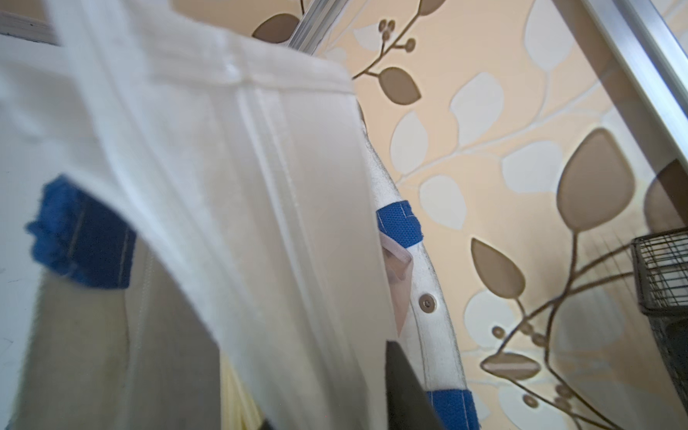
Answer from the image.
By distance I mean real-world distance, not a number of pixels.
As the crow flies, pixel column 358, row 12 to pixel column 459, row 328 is 19.7 inches.
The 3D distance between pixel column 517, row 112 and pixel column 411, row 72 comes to 6.2 inches.
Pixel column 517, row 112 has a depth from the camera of 11.7 inches.
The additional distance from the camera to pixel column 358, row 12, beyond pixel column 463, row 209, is 3.5 inches.
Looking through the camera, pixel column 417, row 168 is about 15.3 inches away.
